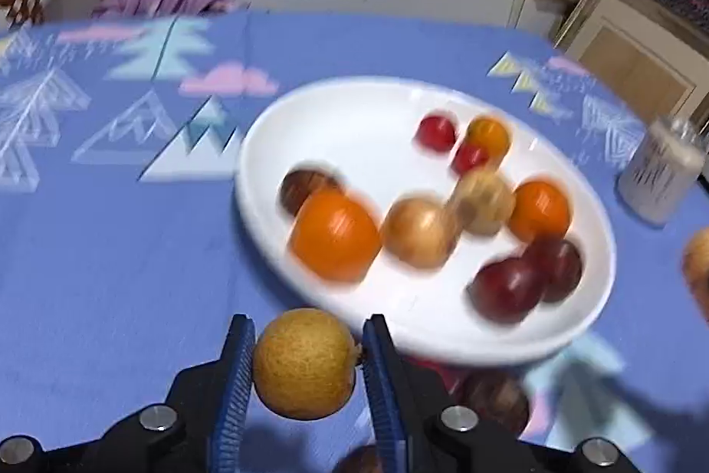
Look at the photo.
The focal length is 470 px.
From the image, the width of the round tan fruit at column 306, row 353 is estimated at 2.6 centimetres.
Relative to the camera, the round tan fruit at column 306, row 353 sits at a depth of 11.0 centimetres.
